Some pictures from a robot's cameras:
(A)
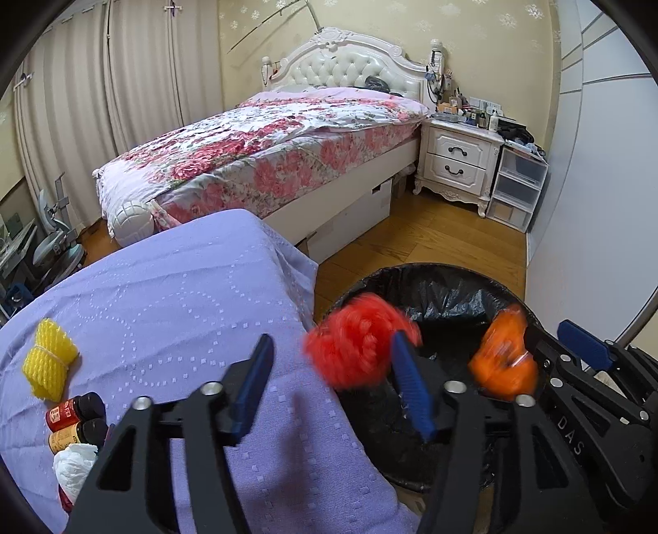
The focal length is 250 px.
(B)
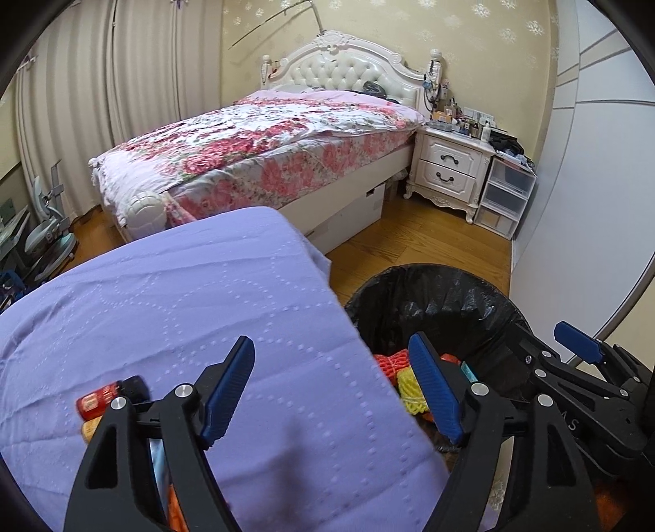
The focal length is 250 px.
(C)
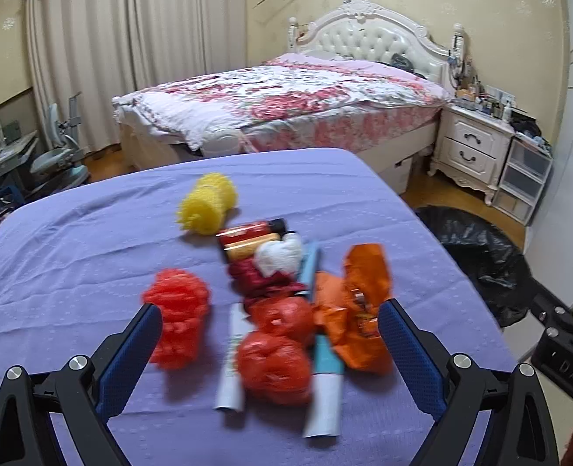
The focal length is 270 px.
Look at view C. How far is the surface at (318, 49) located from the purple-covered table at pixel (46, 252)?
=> roughly 283.0 cm
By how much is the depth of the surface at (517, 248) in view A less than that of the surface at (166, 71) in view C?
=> 104.4 cm
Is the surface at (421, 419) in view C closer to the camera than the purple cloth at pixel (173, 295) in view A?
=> yes
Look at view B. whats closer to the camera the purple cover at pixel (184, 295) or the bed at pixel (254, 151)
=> the purple cover
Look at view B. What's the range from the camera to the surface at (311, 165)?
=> roughly 78.5 cm
